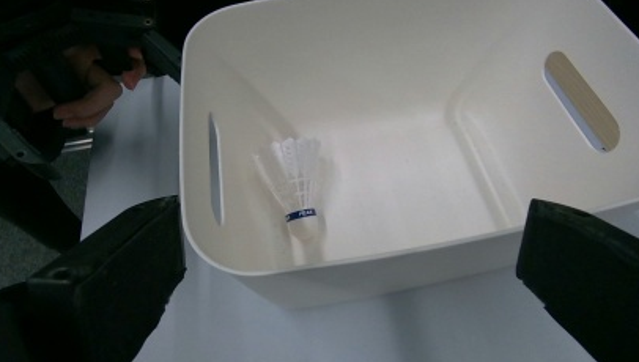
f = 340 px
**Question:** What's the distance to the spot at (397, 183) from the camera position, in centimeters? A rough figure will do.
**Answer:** 32 cm

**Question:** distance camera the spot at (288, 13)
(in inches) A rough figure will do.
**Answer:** 9 in

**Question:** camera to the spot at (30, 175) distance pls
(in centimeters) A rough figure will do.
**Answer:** 36 cm

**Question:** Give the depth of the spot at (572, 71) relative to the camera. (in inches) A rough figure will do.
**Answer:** 10 in

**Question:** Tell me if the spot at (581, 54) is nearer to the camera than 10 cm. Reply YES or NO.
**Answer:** NO

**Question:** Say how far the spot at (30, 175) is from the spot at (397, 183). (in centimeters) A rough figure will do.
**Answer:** 38 cm

